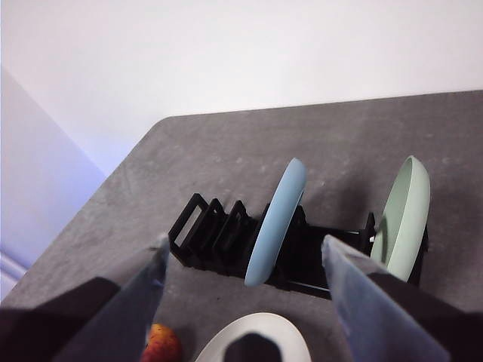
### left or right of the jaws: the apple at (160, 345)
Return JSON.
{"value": "left"}

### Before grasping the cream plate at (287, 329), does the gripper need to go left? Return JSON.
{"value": false}

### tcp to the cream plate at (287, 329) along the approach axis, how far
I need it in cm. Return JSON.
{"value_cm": 24.0}

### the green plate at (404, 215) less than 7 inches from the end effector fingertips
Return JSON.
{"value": false}

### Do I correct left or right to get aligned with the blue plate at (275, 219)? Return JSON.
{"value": "right"}

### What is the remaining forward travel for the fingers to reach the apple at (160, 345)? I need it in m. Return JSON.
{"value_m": 0.248}

